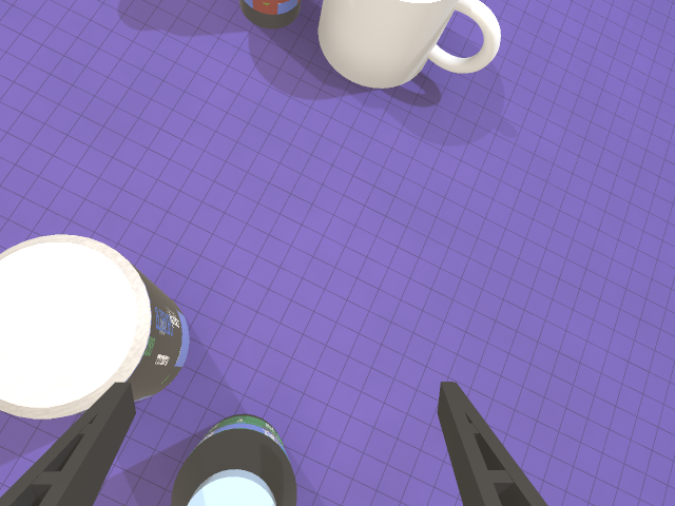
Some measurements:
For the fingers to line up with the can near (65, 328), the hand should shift 8.1 cm to the left.
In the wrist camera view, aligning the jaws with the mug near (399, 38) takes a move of 5.5 cm to the right and 8.9 cm up.
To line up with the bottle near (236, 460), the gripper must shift left.
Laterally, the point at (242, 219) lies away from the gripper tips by 4.3 cm to the left.
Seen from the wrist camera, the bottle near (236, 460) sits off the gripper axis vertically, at 5.0 cm down.
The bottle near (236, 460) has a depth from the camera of 18.2 cm.
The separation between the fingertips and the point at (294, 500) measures 8.3 cm.
